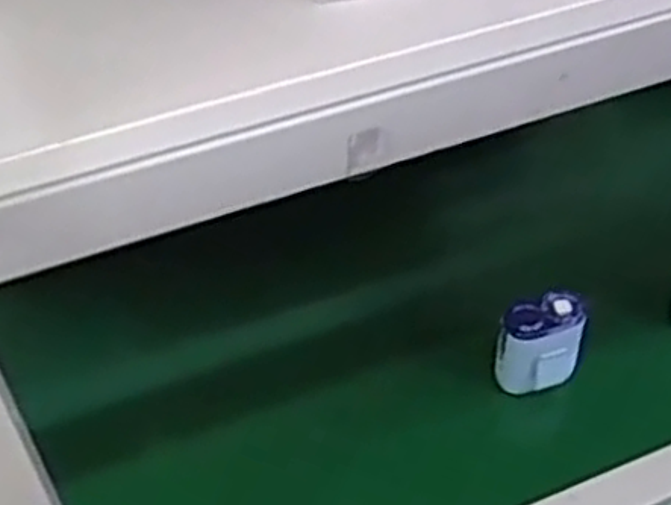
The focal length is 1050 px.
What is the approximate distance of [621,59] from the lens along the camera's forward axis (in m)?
0.497

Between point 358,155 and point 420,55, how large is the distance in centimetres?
5.2

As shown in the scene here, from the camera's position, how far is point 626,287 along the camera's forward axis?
963 millimetres

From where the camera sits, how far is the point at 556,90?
0.492 meters

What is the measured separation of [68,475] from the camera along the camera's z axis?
2.867ft

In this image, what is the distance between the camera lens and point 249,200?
467 millimetres

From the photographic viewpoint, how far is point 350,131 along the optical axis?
45.5cm

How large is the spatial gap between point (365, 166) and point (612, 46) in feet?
0.430

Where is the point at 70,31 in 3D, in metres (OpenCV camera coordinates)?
(-0.116, -0.097, 0.472)

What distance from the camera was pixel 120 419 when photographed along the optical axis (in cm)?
89.3

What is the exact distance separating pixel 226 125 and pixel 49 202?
77mm

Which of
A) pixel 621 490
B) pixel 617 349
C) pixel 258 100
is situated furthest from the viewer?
pixel 617 349

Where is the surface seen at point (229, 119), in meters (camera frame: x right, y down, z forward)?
(-0.043, -0.054, 0.430)

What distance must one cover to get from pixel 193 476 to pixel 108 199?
50.1 cm

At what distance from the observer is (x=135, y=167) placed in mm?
429

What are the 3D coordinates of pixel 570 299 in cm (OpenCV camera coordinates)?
(18.9, 3.8, 83.5)

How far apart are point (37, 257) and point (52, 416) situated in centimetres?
47.0

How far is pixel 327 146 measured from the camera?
0.458 m

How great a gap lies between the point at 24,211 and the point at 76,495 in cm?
51.2

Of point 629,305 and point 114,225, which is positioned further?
point 629,305

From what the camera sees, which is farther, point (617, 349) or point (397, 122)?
point (617, 349)

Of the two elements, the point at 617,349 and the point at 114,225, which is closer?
the point at 114,225

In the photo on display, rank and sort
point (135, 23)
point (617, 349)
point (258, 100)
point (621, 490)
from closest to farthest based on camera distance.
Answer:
point (258, 100) < point (135, 23) < point (621, 490) < point (617, 349)
